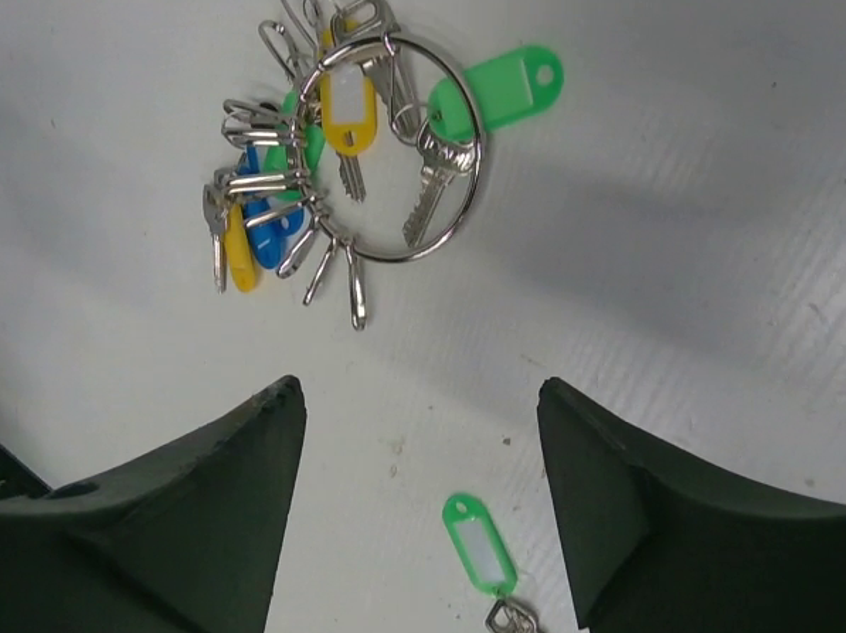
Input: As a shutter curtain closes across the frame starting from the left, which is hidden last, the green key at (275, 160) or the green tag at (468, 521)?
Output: the green tag
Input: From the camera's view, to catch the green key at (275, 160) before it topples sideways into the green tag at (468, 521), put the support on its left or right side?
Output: right
